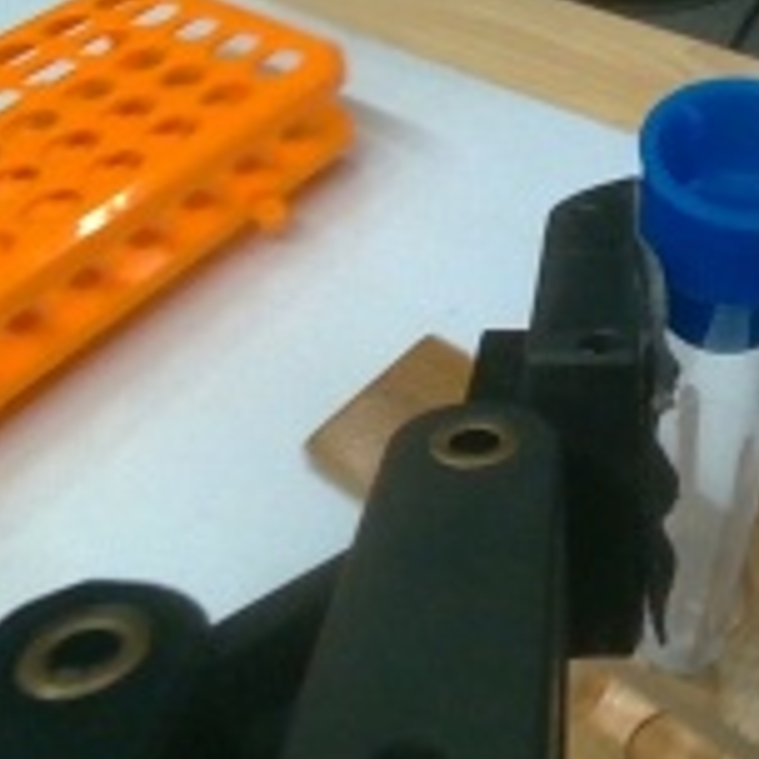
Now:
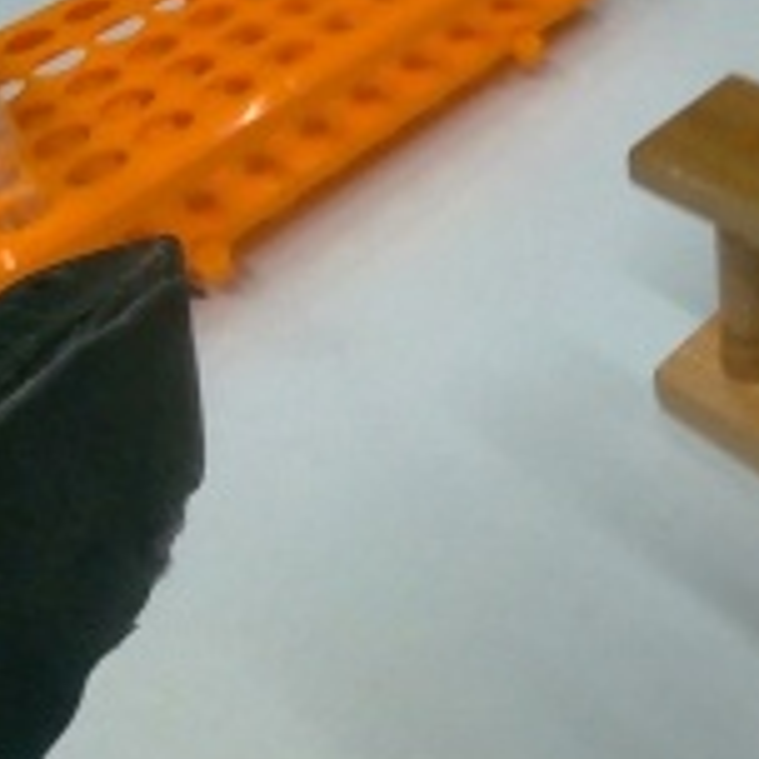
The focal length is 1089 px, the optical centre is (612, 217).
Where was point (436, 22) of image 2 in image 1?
[168, 196]
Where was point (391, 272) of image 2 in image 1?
[105, 491]
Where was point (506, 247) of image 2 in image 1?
[234, 455]
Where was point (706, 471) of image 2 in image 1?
hidden
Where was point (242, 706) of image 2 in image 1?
out of view
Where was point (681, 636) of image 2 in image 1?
out of view
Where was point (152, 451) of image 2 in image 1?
on the gripper
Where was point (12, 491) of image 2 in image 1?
on the gripper
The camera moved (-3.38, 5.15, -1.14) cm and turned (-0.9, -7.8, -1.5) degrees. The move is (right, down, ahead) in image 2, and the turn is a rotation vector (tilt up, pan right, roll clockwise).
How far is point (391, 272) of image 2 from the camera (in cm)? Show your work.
Match in image 1: (105, 491)
Lens distortion: small
With the camera's turn undone = (105, 491) rotated by (0.9, 7.8, 1.5) degrees = (271, 449)
Parallax in y = 449 - 272 = 177 px
Pixels from centre = 449 - 217 = 232 px
Depth = (focal length * move down - pixels from centre * move ahead) / parallax = (1089 * 5.15 - 232 * (-1.14)) / 177 = (5608.35 - (-264.48)) / 177 = 5872.83 / 177 = 33.2 cm
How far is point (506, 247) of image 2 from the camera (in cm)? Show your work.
Match in image 1: (234, 455)
Lens distortion: small
With the camera's turn undone = (234, 455) rotated by (0.9, 7.8, 1.5) degrees = (389, 421)
Parallax in y = 421 - 247 = 174 px
Pixels from centre = 421 - 217 = 204 px
Depth = (focal length * move down - pixels from centre * move ahead) / parallax = (1089 * 5.15 - 204 * (-1.14)) / 174 = (5608.35 - (-232.56)) / 174 = 5840.91 / 174 = 33.6 cm
